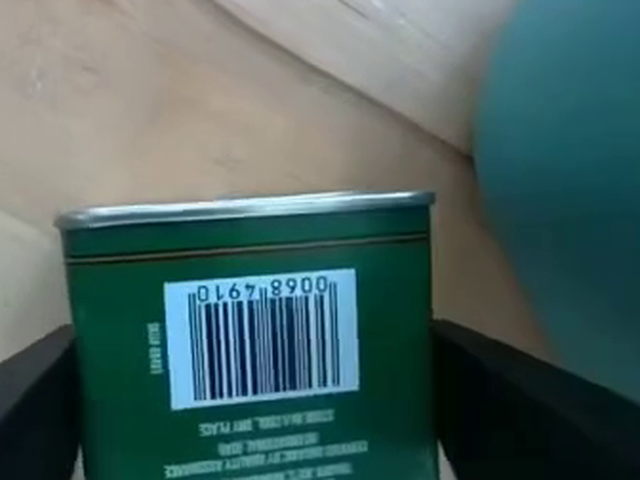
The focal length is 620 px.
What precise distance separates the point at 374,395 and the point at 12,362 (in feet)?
0.180

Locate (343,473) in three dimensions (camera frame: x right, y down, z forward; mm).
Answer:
(3, 37, 99)

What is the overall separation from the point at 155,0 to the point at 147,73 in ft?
0.045

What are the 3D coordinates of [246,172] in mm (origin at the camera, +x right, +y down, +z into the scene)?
(-15, -13, 122)

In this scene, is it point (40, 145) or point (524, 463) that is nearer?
point (524, 463)

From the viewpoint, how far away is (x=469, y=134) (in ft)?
0.442

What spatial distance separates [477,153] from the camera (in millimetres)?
133

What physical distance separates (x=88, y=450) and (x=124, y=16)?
0.257 ft

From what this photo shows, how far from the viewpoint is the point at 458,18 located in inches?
5.23

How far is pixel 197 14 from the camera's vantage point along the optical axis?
11.8 cm

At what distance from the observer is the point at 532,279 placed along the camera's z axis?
0.132 metres

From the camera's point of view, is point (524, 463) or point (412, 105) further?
point (412, 105)

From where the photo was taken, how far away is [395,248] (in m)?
0.099

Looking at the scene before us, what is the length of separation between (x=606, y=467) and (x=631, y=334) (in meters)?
0.041

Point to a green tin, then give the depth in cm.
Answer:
(252, 410), 9.4 cm

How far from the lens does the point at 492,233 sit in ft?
0.450

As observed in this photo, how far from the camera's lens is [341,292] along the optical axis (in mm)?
97

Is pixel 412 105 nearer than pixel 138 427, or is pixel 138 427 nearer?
pixel 138 427
